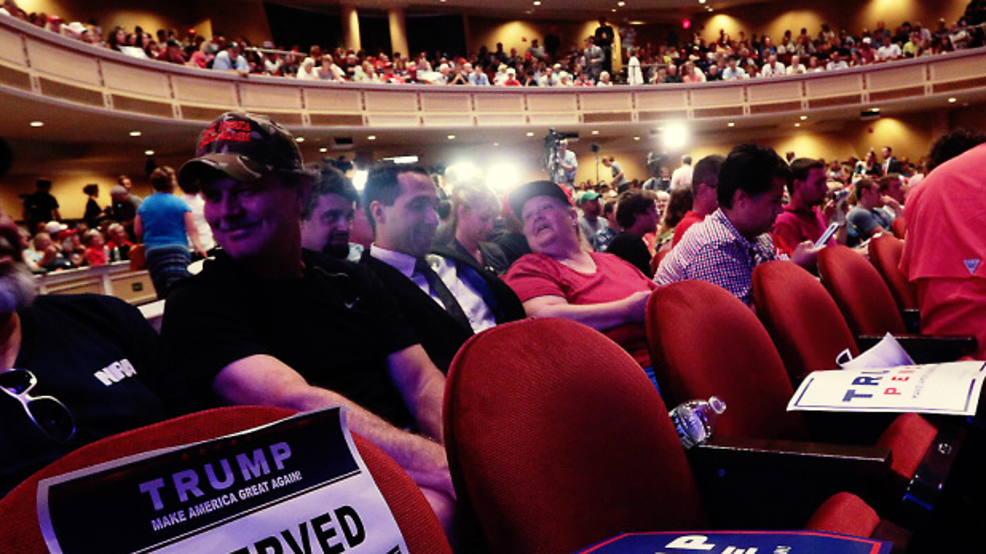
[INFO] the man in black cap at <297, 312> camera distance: 1.65 m
